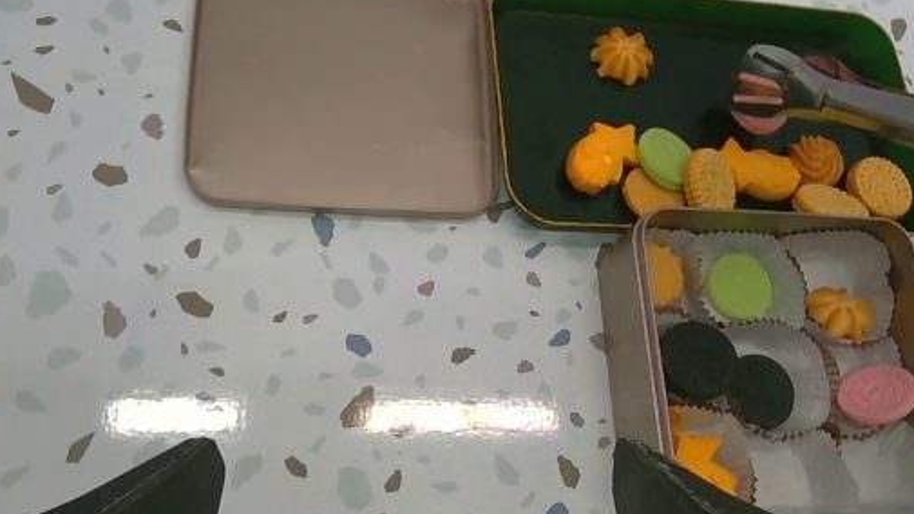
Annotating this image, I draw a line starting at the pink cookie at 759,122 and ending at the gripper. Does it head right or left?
left

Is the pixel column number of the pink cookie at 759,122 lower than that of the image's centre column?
no

